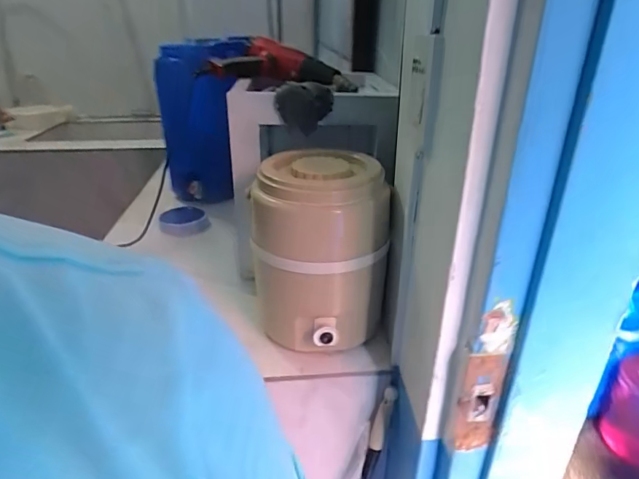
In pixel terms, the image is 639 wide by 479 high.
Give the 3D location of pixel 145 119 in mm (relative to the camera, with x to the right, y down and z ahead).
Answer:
(-908, -625, 2312)

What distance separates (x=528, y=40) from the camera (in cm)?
32.7

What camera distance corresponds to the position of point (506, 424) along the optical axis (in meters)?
0.499

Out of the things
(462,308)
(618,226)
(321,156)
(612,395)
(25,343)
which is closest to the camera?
(25,343)

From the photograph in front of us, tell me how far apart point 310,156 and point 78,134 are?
6.202 feet

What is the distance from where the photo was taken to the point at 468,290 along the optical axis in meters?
0.450

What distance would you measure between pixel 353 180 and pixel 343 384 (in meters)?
0.317

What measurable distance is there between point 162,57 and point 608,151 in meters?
1.122

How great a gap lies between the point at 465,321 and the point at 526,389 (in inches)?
4.31

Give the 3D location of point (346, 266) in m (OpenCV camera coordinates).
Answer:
(0.037, 0.037, 0.614)

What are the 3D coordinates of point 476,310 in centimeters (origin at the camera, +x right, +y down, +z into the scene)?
(15.9, 7.2, 44.7)

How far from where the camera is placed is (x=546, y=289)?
1.406 feet

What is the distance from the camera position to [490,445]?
0.519 meters

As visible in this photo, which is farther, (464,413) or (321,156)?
(321,156)

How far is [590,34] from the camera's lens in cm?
32.5

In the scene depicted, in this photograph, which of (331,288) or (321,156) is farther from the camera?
(321,156)

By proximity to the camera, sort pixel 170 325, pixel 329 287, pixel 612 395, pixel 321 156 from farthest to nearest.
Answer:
pixel 612 395 → pixel 321 156 → pixel 329 287 → pixel 170 325

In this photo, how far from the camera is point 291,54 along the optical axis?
0.952 m

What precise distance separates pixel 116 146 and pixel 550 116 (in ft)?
6.626

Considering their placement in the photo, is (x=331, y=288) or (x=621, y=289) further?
(x=331, y=288)

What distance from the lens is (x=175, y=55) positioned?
1150mm

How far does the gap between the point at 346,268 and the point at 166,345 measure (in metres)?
0.460

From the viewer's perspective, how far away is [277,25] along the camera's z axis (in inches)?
55.72
